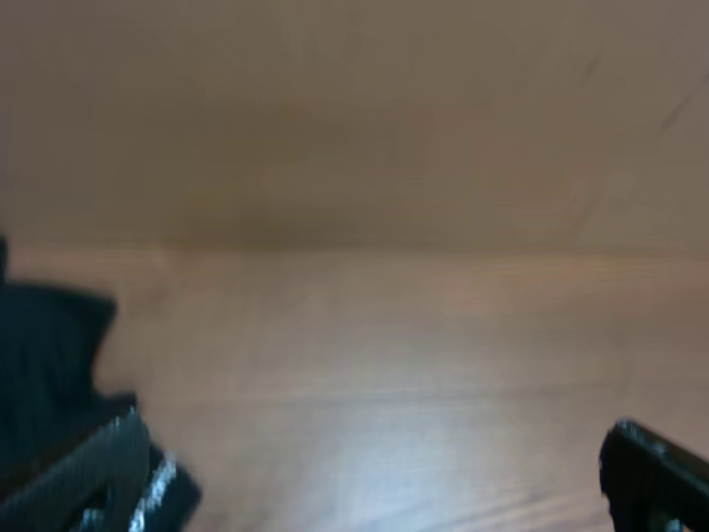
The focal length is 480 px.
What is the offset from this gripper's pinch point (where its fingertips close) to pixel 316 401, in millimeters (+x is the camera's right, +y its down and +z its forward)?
(-37, 87, 336)

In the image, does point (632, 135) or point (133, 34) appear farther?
point (632, 135)

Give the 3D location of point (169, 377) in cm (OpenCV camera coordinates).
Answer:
(-16.3, 9.9, 43.1)

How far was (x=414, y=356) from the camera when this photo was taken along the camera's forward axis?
1.520 ft

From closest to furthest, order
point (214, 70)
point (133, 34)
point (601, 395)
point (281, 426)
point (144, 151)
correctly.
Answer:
point (133, 34), point (214, 70), point (144, 151), point (281, 426), point (601, 395)

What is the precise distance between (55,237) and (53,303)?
8.3 cm

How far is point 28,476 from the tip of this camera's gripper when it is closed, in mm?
56

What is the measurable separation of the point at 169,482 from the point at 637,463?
36.5cm

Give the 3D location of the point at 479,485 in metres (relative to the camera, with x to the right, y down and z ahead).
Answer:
(0.107, 0.188, 0.405)

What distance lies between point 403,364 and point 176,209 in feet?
0.841

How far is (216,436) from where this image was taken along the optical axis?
1.337 feet

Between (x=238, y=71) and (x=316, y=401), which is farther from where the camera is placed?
(x=316, y=401)

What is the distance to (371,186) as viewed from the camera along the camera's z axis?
1.413 ft

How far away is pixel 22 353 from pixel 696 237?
691 millimetres

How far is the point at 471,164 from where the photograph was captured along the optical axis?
0.410 m

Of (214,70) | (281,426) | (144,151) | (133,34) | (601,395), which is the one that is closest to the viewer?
(133,34)

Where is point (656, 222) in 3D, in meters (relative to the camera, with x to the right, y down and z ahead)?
(0.330, -0.048, 0.506)

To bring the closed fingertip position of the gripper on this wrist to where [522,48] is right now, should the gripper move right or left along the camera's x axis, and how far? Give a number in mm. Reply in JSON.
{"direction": "right", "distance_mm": 106}

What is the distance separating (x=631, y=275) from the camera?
21.39 inches

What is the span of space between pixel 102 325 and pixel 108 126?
183 millimetres

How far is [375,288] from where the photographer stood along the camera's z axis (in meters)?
0.500

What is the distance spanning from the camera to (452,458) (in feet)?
1.361

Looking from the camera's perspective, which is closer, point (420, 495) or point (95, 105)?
point (95, 105)

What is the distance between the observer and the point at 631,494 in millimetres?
83

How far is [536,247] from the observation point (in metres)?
0.542

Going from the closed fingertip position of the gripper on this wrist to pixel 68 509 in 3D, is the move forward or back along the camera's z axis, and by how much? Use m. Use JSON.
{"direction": "back", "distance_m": 0.021}
